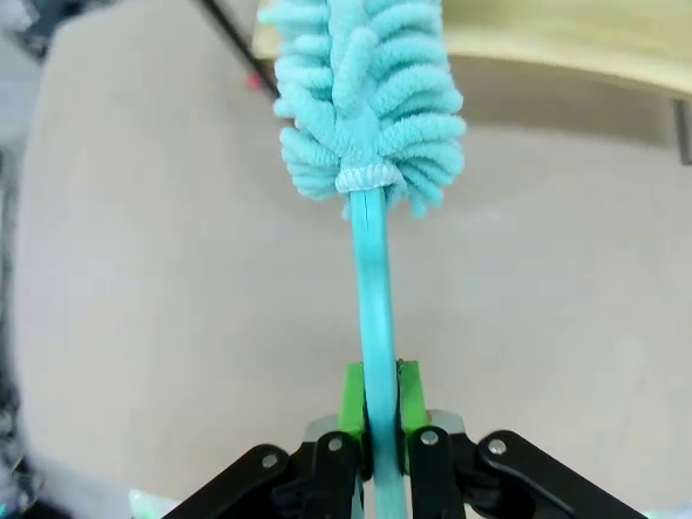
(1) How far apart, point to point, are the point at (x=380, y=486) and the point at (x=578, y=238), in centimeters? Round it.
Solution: Close to 33 centimeters.
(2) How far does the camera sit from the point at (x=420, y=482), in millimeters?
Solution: About 85 millimeters.
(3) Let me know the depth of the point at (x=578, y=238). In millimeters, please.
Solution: About 359 millimeters.
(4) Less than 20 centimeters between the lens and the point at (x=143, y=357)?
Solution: No.
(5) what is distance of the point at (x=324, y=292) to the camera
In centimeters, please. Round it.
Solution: About 39 centimeters.
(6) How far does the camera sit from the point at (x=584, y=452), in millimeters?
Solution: 353 millimeters from the camera.
